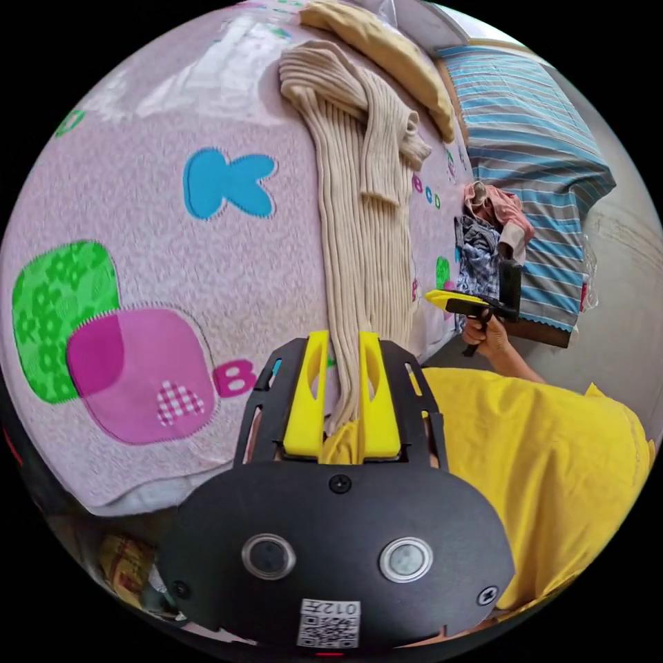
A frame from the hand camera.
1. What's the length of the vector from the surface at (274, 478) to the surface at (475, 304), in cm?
Roughly 35.4 cm.
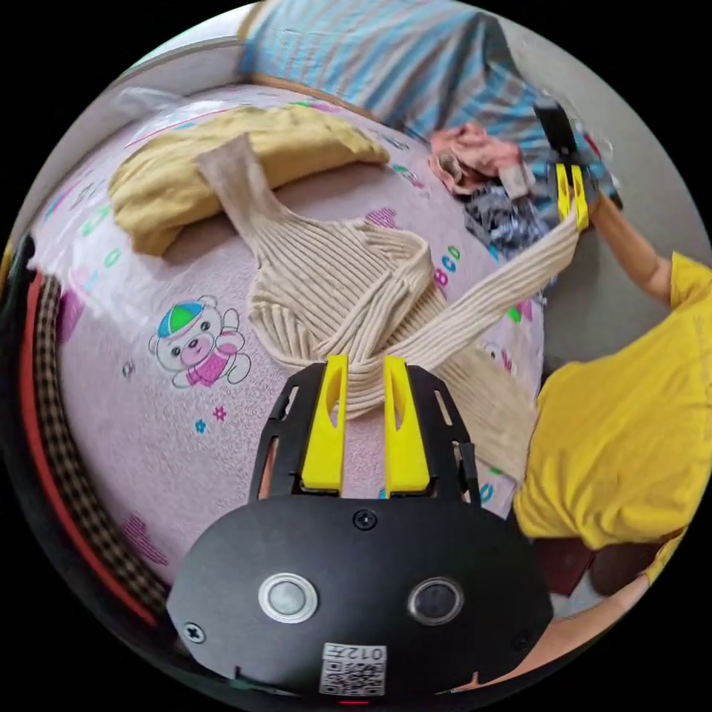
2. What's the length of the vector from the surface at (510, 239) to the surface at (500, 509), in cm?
Roughly 80.4 cm.
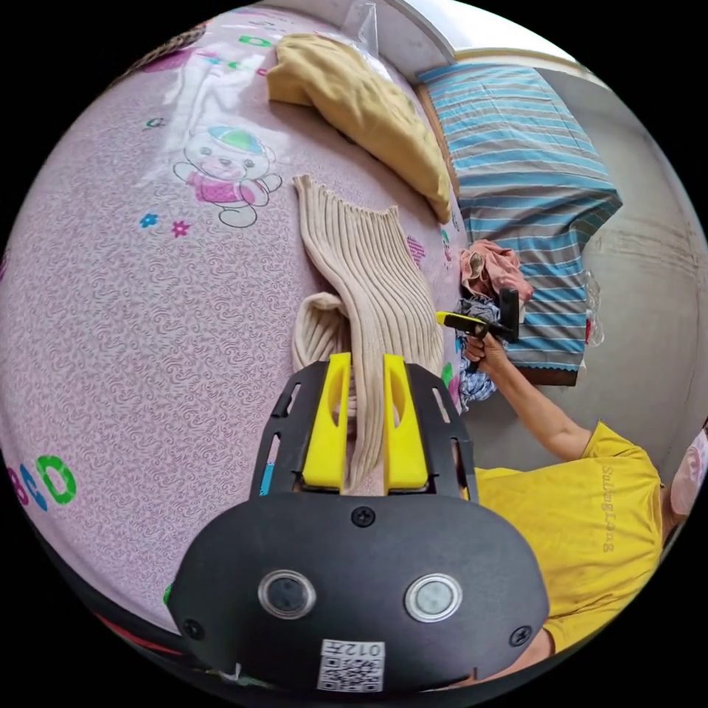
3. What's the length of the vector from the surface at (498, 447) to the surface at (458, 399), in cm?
Roughly 168.8 cm.
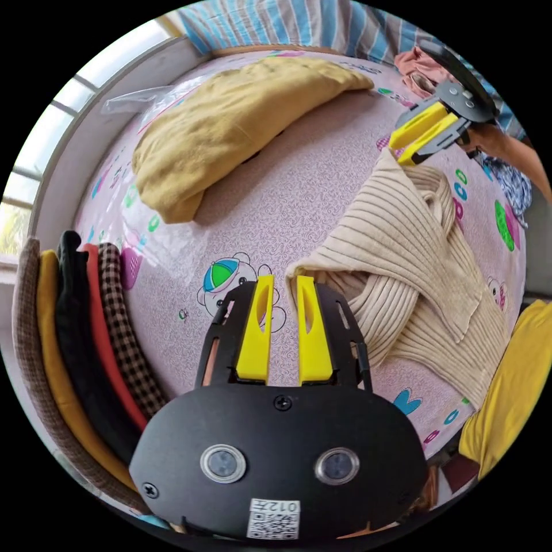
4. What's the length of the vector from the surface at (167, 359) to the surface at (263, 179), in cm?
Roughly 39.3 cm.
